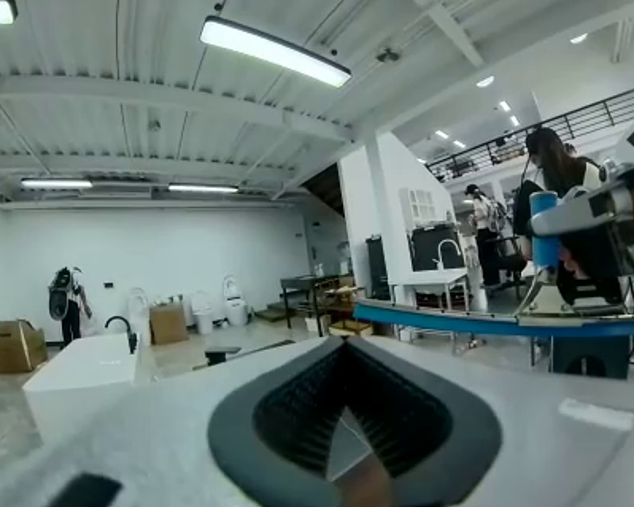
Measured in 3D, the distance from the point at (150, 298) to the point at (529, 344) is 19.8 ft.
The actual distance between the point at (270, 143) and the point at (485, 59) is close to 10.2 ft.
The distance from the camera to the point at (270, 143) is 11.6 ft.
In this image, the depth of the point at (150, 298) is roughly 14.5 ft.
The photo places the point at (485, 59) at a depth of 5.0 ft.
From where the picture was taken, the point at (507, 239) is about 8.6 ft away.
